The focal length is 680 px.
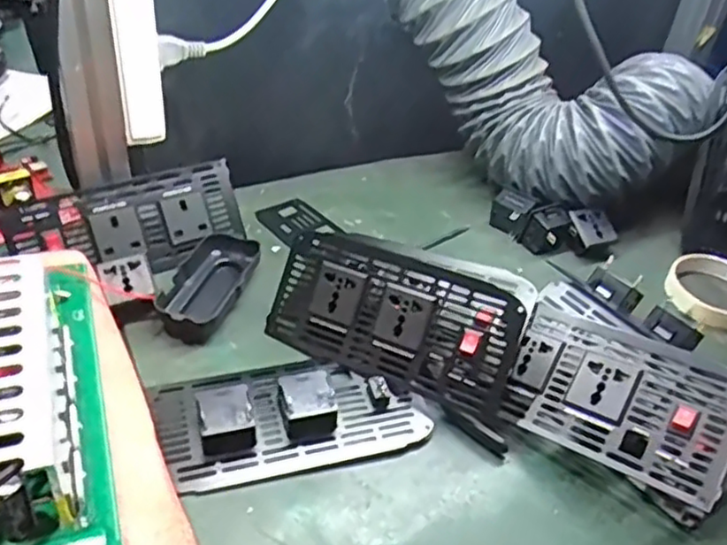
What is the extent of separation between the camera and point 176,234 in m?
0.583

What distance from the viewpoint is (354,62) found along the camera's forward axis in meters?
0.663

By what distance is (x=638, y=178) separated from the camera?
0.643 metres

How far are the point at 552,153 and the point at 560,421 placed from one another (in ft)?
0.915

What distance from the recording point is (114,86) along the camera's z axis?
52.0cm

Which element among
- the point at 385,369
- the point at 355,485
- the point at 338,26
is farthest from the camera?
the point at 338,26

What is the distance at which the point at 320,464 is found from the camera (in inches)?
17.44

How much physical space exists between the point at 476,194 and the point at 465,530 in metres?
0.376

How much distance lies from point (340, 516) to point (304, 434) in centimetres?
6.2

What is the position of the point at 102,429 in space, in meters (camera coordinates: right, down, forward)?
(-0.150, 0.090, 0.387)

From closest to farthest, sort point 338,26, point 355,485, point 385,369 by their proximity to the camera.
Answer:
point 355,485 < point 385,369 < point 338,26

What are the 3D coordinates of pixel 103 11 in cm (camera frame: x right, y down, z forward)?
(-18.8, -18.8, 48.9)

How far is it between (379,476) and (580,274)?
0.301 metres

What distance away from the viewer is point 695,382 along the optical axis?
16.84 inches

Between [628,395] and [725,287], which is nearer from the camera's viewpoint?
[628,395]

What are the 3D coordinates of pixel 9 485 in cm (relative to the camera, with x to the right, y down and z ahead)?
(-16.6, 10.0, 31.7)

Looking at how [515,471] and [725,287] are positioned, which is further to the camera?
[725,287]

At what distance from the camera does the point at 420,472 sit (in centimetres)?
45.4

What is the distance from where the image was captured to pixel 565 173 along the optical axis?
62.9 centimetres

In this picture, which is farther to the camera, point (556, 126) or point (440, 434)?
point (556, 126)

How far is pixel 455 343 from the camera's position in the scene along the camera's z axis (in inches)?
18.61

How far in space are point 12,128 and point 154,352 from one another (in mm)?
386

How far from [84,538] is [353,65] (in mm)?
488
